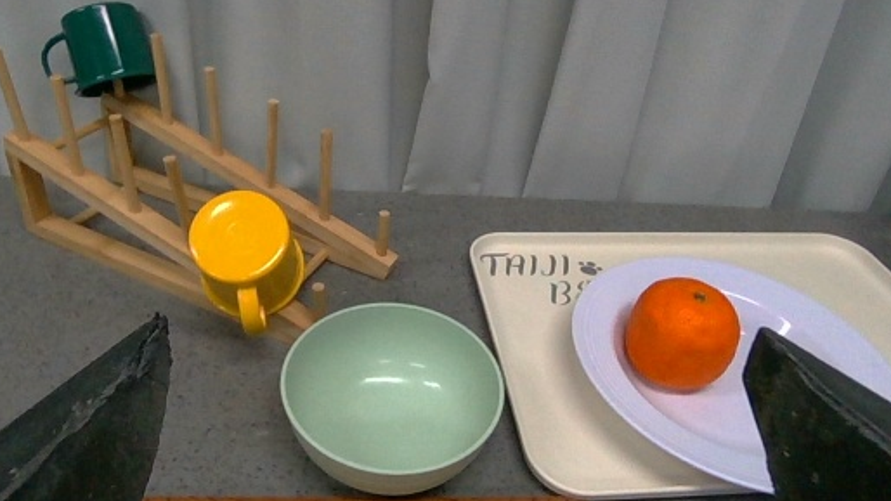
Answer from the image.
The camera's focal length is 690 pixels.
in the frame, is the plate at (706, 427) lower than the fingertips Yes.
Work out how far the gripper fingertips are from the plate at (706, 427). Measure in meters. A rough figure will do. That's about 0.44 meters.
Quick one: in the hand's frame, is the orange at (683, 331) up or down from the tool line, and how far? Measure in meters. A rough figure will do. Shift 0.23 meters down.
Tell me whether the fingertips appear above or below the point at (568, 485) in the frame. In the frame, the fingertips are above the point at (568, 485).
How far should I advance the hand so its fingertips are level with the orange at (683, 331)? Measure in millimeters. That'd be 283 millimeters.
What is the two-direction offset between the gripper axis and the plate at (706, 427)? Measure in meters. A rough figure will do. Move 0.21 meters right and 0.29 meters down.
